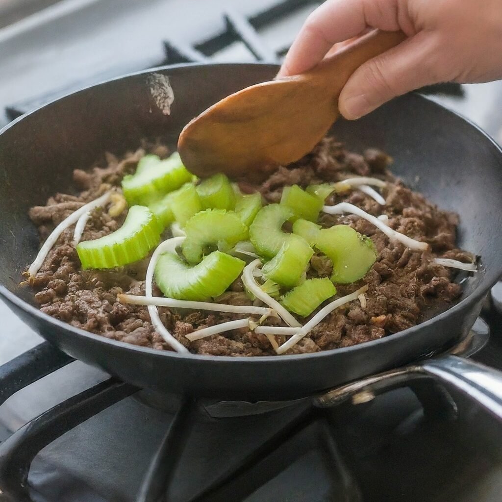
### Whats the length of the celery piece near (196, 276)
Reply in plain English.
In real life, the celery piece near (196, 276) is about 0.039m long.

### distance from camera to the wooden spoon near (274, 117)? Reply in plain English.
The wooden spoon near (274, 117) lies at roughly 0.416m from the camera.

### What's the distance between the celery piece near (196, 276) and the wooden spoon near (274, 117)? Reply in plain English.
The Euclidean distance from the celery piece near (196, 276) to the wooden spoon near (274, 117) measures 0.099m.

